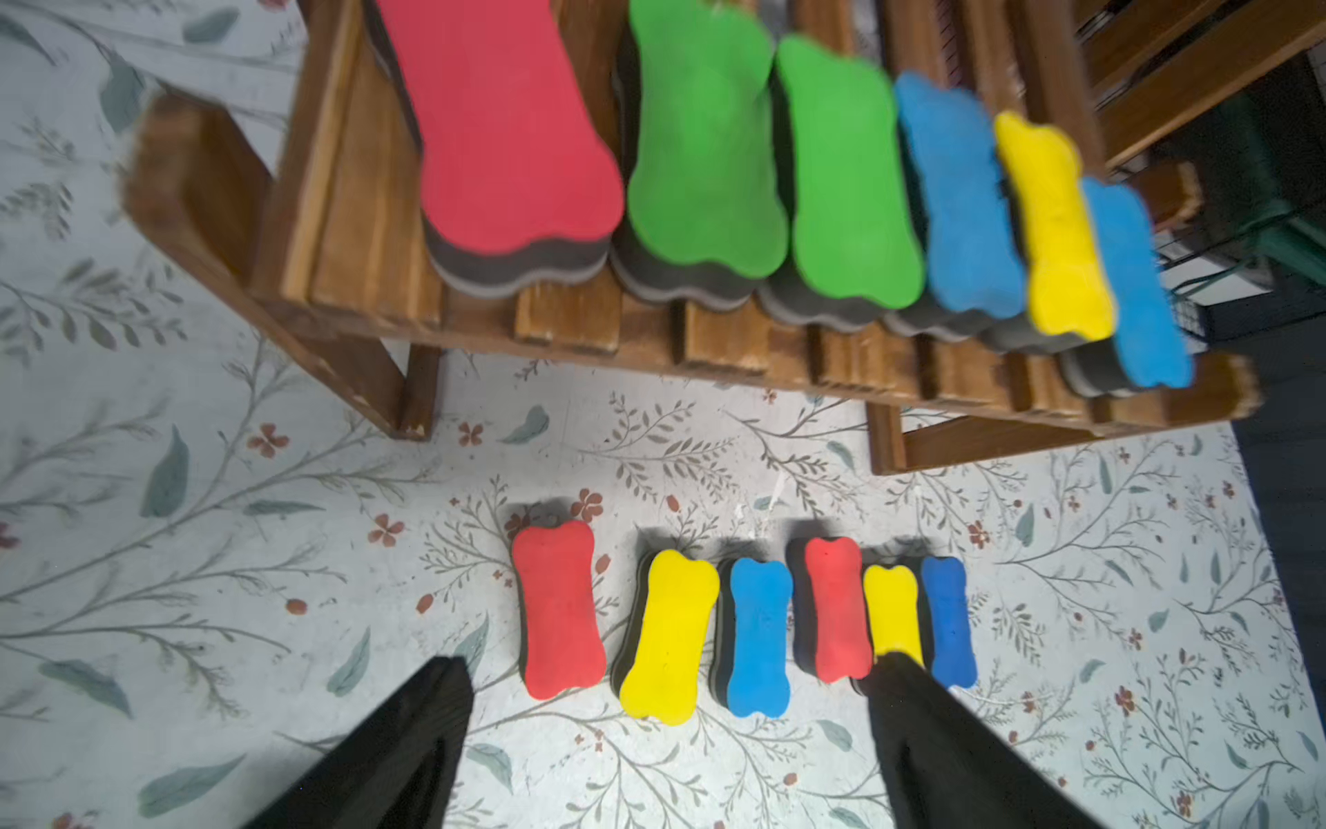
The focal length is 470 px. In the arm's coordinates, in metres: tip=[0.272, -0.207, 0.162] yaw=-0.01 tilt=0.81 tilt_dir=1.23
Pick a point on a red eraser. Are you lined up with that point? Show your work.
Red eraser: at (560, 610)
Spot straight below the gripper: (572, 611)
Offset right in the image: about -0.006 m
Offset up in the image: about 0.001 m
Image right, in the arm's axes = (cos(yaw), sin(yaw)) = (cos(-0.01), sin(-0.01)) = (1.000, -0.010)
Image up, in the arm's axes = (-sin(yaw), cos(yaw)) = (0.010, 1.000)
Move = offset right * image right + offset up * image up = -0.006 * (1.000, -0.010) + 0.001 * (0.010, 1.000) = (-0.006, 0.001) m
Target = tip + move = (0.272, -0.207) + (-0.006, 0.001) = (0.266, -0.206) m
Distance to move = sqrt((-0.006)^2 + 0.001^2) = 0.006 m
Lined up (within 0.02 m)? 0.006 < 0.02, so yes
